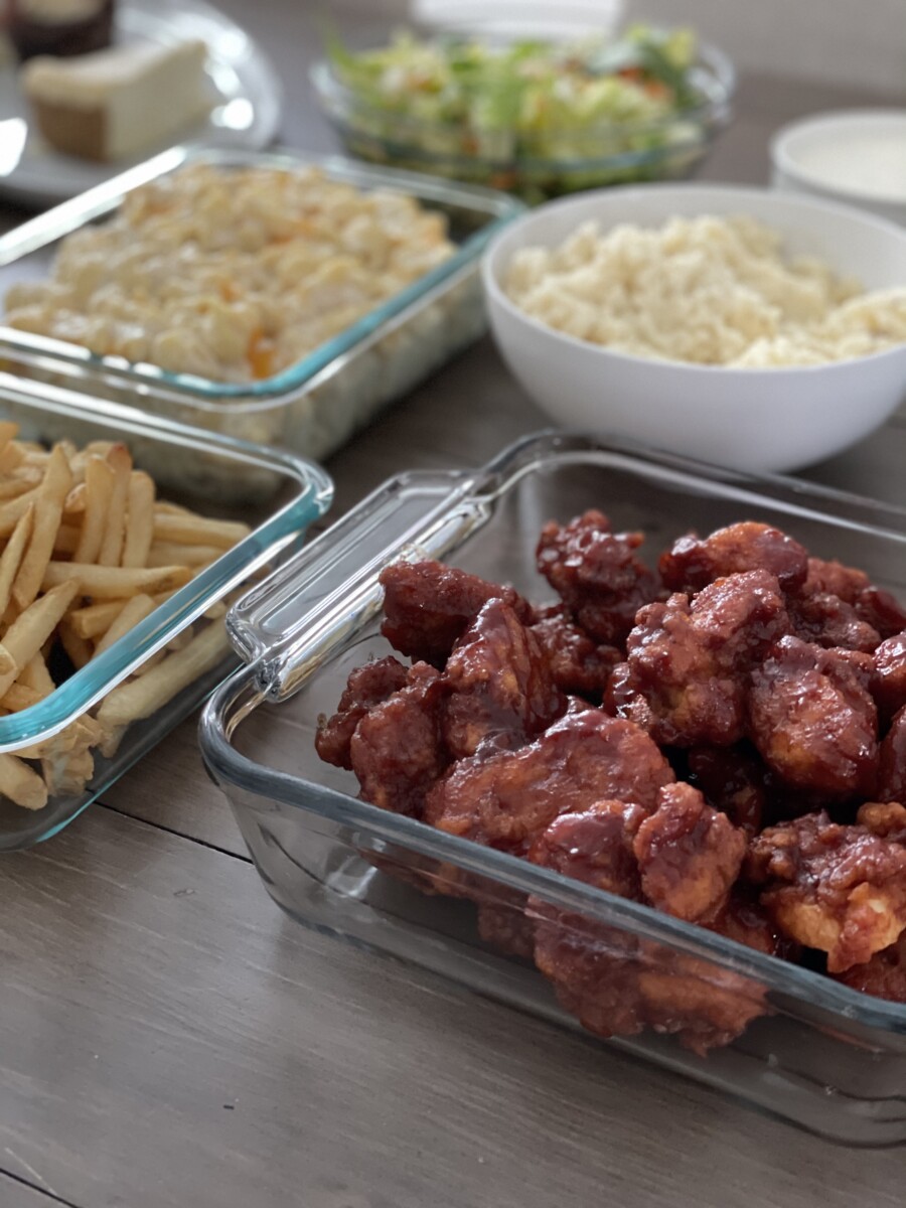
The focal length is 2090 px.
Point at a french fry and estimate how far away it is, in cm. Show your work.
Location: (43, 526)
Opposite edges: (22, 608), (62, 446)
Span in pixels = √((62 − 22)² + (608 − 446)²) = 167 px
Actual span ≈ 6.0 cm
Depth = focal length × actual span ÷ span in pixels = 2090 × 6.0 ÷ 167 = 75.1 cm
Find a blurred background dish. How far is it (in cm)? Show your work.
Location: (530, 105)
Opposite edges: (322, 105), (729, 109)
Span in pixels = √((729 − 322)² + (109 − 105)²) = 407 px
Actual span ≈ 22.2 cm
Depth = focal length × actual span ÷ span in pixels = 2090 × 22.2 ÷ 407 = 114.0 cm
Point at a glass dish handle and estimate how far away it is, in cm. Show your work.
Location: (348, 575)
Opposite edges: (247, 662), (473, 473)
Span in pixels = √((473 − 247)² + (662 − 473)²) = 295 px
Actual span ≈ 10.1 cm
Depth = focal length × actual span ÷ span in pixels = 2090 × 10.1 ÷ 295 = 71.6 cm
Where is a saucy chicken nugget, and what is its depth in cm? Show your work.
Location: (549, 779)
Opposite edges: (425, 817), (654, 748)
Span in pixels = √((654 − 425)² + (817 − 748)²) = 239 px
Actual span ≈ 7.2 cm
Depth = focal length × actual span ÷ span in pixels = 2090 × 7.2 ÷ 239 = 63.0 cm
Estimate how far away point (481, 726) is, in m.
0.645
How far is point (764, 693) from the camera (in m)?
0.647
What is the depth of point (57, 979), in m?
0.669
